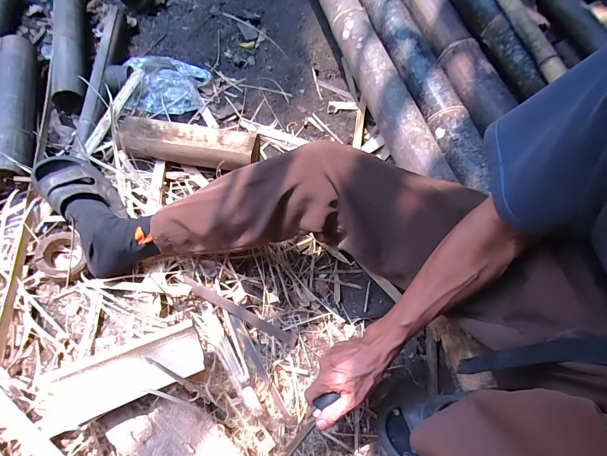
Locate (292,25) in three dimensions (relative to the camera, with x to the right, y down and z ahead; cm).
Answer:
(-3.2, -56.8, 92.7)

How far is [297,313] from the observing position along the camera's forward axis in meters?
0.62

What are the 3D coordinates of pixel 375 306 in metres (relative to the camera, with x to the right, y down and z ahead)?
(0.142, 0.155, 0.648)

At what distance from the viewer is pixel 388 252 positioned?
0.46 meters

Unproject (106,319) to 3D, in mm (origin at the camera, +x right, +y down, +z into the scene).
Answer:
(-360, 167, 585)

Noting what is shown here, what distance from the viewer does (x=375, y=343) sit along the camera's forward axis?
449 mm

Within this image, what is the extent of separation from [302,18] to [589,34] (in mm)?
733

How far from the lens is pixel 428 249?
1.477 ft

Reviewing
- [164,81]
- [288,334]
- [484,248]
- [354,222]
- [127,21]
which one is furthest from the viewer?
[127,21]

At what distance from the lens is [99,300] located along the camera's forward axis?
0.57 metres

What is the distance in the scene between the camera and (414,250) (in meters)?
0.45

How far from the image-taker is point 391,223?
44.3 centimetres

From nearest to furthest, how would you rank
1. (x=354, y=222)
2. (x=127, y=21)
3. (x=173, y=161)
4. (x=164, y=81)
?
1. (x=354, y=222)
2. (x=173, y=161)
3. (x=164, y=81)
4. (x=127, y=21)

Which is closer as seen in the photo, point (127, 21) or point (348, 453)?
point (348, 453)

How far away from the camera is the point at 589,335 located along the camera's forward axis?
0.32 m

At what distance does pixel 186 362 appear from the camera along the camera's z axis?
51.0cm

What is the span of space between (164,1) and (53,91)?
44.4 centimetres

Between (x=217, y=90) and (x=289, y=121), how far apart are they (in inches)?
8.09

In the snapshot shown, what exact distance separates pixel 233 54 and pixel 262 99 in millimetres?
193

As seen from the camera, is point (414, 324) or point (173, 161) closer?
point (414, 324)

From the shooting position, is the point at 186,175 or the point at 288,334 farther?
the point at 186,175

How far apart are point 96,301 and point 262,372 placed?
12.77 inches

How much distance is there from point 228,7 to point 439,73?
641mm
